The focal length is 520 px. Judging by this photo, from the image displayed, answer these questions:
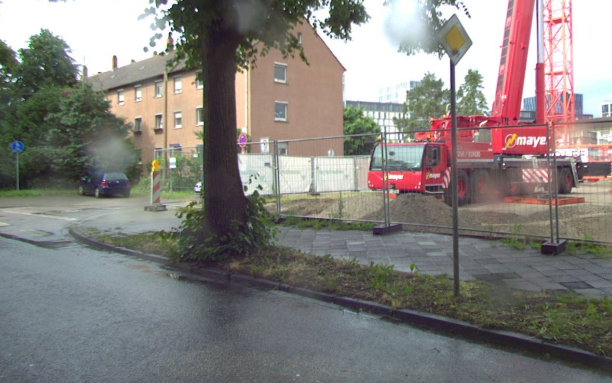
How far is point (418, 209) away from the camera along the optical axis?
14.8 metres

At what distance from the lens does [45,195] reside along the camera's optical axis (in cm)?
3182

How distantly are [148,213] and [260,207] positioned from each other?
9.63 metres

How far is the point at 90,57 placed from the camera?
115ft

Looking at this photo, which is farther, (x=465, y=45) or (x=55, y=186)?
(x=55, y=186)

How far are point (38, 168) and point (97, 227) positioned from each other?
2375cm

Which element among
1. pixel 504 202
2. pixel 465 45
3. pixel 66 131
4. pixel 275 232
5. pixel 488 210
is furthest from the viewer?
pixel 66 131

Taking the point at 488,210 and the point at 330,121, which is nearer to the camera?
the point at 488,210

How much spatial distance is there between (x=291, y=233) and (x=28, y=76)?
3811 centimetres

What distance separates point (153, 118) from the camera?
45.7 m

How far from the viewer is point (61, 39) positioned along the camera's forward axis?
44.6m

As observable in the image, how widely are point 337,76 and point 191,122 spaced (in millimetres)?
11972

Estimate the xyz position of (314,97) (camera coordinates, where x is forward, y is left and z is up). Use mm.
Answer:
(39903, -736, 7094)

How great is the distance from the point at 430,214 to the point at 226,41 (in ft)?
28.3

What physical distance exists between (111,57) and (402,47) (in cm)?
5625

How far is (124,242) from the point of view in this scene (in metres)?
10.6

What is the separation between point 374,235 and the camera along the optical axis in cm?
1013

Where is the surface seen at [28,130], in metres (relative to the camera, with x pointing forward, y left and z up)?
(35.45, 17.77, 3.92)

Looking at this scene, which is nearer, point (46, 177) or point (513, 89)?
point (513, 89)

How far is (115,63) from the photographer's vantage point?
201ft

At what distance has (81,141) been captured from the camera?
3378 centimetres

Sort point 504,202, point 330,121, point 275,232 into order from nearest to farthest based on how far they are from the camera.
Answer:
point 275,232, point 504,202, point 330,121

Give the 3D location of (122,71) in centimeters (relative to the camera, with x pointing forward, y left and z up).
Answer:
(5805, 1975, 1274)
